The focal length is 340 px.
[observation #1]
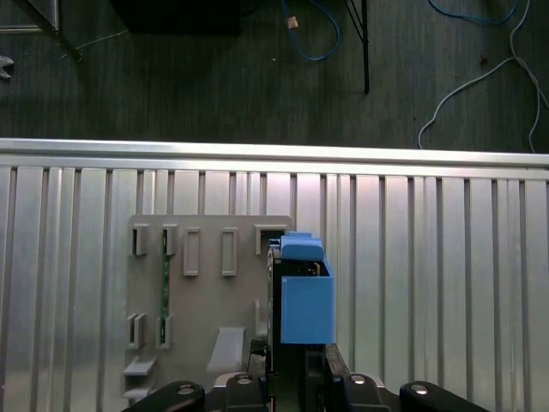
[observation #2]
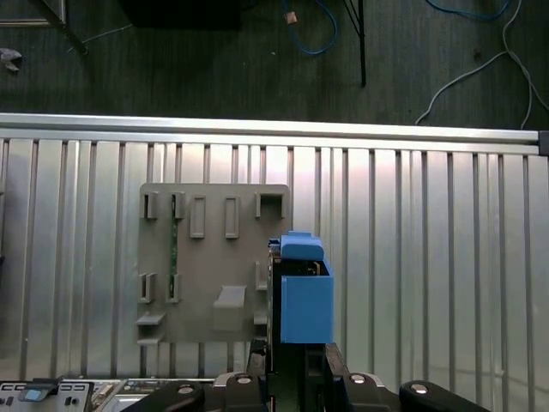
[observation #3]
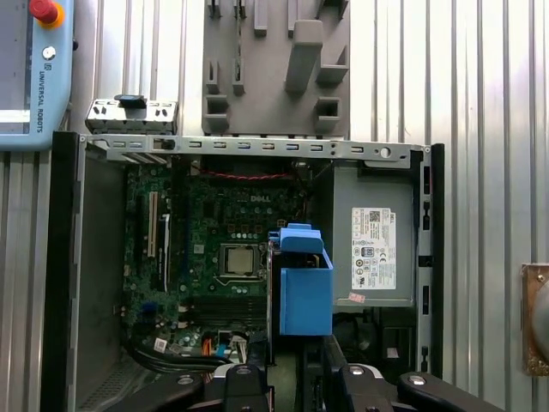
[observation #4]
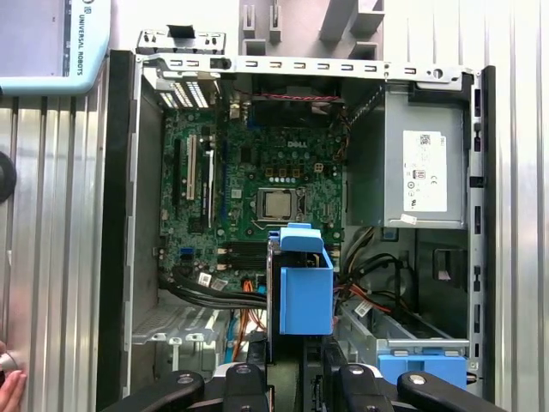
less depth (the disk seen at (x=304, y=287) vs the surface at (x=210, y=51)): disk seen at (x=304, y=287)
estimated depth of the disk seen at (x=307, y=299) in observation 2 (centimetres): 12.2
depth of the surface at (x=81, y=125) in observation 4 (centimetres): 47.1
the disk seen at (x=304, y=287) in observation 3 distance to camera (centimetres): 12.8
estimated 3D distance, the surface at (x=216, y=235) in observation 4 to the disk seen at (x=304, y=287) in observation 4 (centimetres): 33.7
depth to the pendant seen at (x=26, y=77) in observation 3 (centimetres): 44.1
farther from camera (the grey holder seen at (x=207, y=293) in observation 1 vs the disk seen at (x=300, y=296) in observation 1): grey holder
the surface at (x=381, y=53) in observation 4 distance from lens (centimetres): 48.9
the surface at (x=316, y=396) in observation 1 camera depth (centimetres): 12.5
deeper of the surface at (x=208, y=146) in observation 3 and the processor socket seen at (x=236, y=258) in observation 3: processor socket seen at (x=236, y=258) in observation 3
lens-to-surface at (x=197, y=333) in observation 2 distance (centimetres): 45.8
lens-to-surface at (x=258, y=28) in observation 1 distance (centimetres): 130.1
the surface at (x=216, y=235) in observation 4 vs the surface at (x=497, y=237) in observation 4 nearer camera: surface at (x=497, y=237) in observation 4
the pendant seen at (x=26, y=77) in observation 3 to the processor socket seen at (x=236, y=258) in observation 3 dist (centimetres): 36.5
